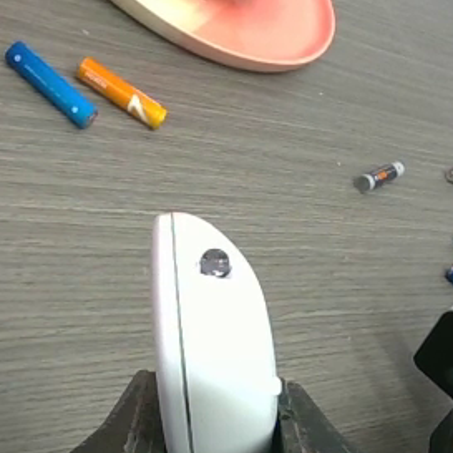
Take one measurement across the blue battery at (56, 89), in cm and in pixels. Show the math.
True size ≈ 4.4 cm
Edge pixels: (10, 47), (92, 122)
Size in the image = √((92 − 10)² + (122 − 47)²) = 111 px
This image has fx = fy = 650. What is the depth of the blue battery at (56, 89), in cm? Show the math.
Depth = focal length × true size / size in the image = 650 × 4.4 / 111 = 25.8 cm
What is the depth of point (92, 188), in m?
0.262
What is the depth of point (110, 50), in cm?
30.9
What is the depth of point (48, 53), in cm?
28.6
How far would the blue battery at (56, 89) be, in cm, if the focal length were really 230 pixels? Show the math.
Depth = focal length × true size / size in the image = 230 × 4.4 / 111 = 9.1 cm
